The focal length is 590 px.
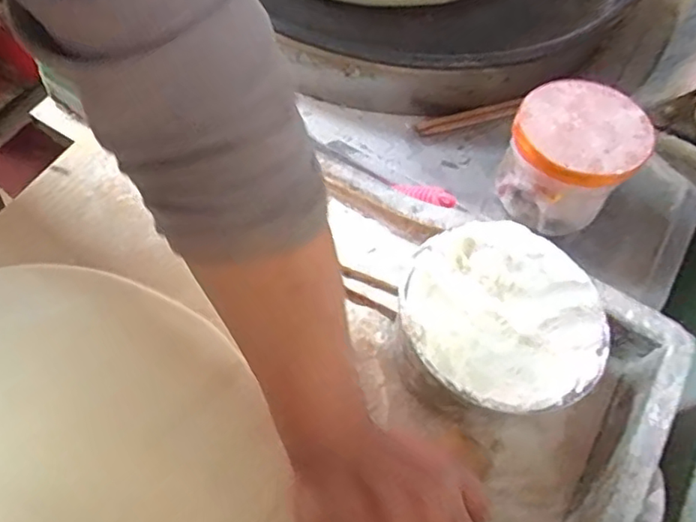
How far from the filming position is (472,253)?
0.43 metres

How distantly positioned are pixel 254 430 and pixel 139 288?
144mm

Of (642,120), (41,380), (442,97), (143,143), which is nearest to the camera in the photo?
(143,143)

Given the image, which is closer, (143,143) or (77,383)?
(143,143)

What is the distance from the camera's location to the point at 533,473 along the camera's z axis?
0.44 metres

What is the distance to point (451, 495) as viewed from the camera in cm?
35.7

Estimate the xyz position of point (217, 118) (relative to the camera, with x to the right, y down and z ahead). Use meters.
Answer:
(-0.063, -0.068, 0.275)

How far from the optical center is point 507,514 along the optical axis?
415mm

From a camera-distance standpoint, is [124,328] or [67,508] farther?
[124,328]

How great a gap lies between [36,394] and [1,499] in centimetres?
7.3

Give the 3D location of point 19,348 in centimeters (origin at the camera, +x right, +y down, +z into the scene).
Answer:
(-24.8, 6.7, 41.6)

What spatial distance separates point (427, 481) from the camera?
35.4cm

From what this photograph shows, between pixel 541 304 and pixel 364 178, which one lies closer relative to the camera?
pixel 541 304

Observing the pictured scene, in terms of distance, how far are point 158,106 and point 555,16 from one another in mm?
545

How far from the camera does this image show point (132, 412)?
16.01 inches

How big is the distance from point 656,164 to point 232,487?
0.48 meters

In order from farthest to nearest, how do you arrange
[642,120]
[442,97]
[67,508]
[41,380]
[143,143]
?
[442,97] → [642,120] → [41,380] → [67,508] → [143,143]

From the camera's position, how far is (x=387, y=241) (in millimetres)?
507

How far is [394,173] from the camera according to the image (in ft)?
1.80

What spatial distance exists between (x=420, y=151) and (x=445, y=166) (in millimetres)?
28

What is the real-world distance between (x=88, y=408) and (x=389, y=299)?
0.808 ft

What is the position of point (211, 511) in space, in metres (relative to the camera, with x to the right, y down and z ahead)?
(-0.089, 0.163, 0.375)

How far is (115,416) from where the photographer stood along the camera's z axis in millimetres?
405
